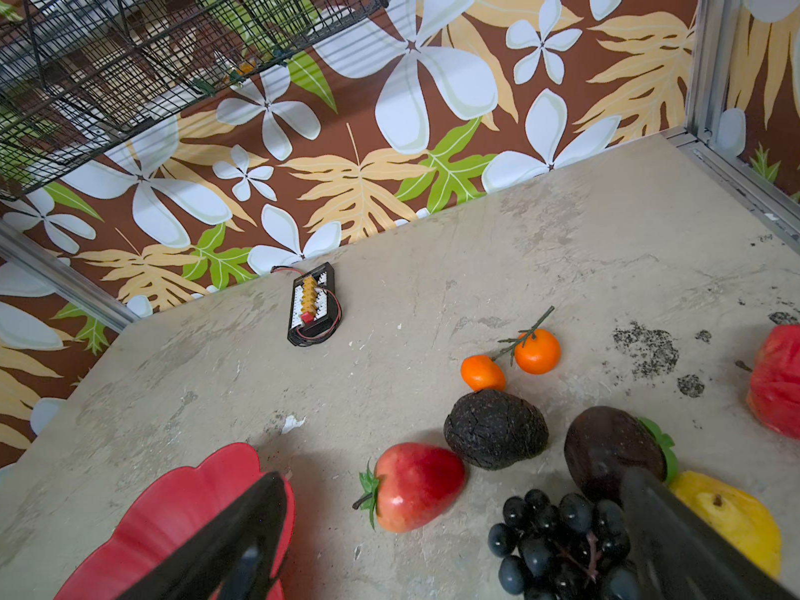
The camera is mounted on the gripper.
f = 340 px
<question>To move the fruit bowl at (x=193, y=492) away from the middle of the image, do I slide it right or left?
A: right
B: left</question>
<answer>B: left</answer>
<question>If the camera wanted to lean toward the fruit bowl at (x=193, y=492), which way would it lean, left or right?
A: right
B: left</question>
<answer>B: left</answer>
